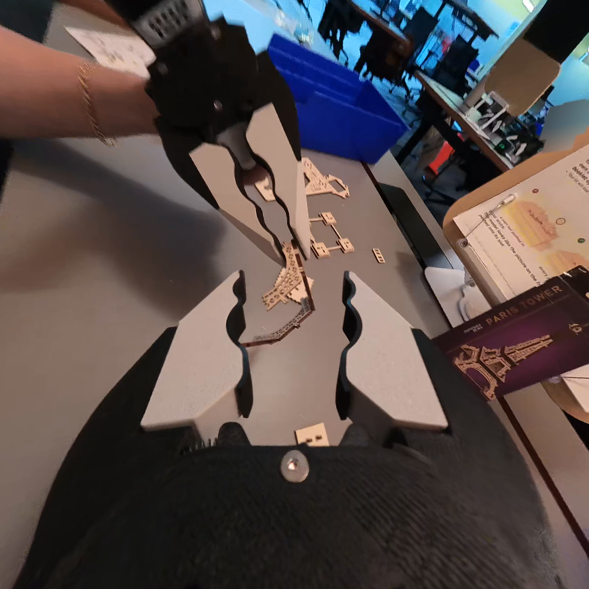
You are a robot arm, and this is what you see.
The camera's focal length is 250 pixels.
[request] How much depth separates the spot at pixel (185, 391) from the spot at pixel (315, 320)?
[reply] 24.4 centimetres
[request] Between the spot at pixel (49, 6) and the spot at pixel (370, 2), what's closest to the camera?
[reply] The spot at pixel (49, 6)
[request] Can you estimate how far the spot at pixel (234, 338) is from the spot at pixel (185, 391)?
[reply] 3.3 centimetres
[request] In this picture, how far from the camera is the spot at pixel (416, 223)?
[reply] 57.8 centimetres
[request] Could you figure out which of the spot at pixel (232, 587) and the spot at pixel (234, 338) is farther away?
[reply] The spot at pixel (234, 338)
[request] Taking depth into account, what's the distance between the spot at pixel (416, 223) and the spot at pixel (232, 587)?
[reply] 65.1 centimetres
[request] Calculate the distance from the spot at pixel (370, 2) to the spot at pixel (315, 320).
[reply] 435.0 centimetres
